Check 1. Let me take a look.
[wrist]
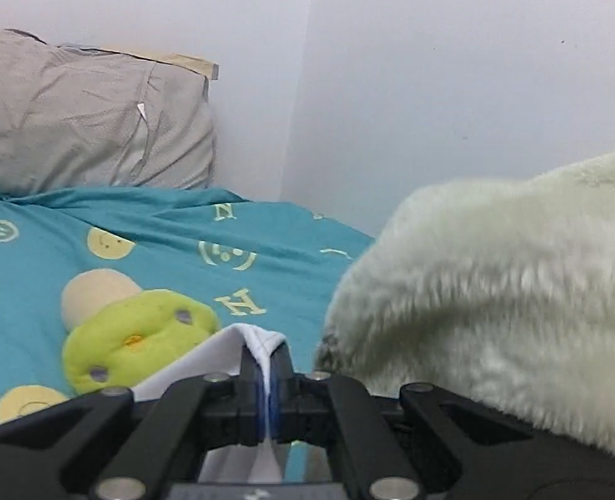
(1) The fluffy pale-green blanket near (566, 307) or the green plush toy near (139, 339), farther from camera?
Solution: the green plush toy
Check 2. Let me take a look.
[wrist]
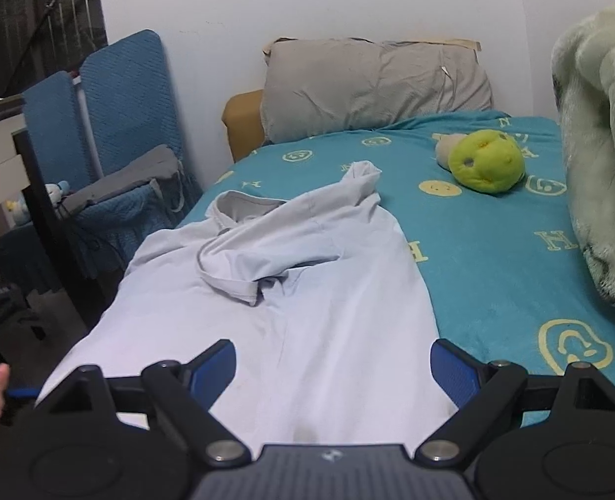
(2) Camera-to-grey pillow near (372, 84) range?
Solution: about 94.7 centimeters
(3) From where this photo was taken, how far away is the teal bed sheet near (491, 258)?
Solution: about 36.4 centimeters
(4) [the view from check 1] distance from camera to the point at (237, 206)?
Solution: about 82.4 centimeters
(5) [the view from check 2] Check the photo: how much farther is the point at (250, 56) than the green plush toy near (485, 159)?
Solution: about 60.5 centimeters
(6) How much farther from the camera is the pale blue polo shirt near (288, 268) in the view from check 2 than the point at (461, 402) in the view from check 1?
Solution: 29.2 centimeters
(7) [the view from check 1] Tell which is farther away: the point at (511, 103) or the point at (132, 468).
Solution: the point at (511, 103)
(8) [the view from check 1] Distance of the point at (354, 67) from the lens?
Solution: about 95.3 centimeters
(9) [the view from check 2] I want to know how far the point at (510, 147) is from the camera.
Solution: about 52.0 centimeters
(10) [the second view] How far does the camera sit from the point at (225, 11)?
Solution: about 106.2 centimeters
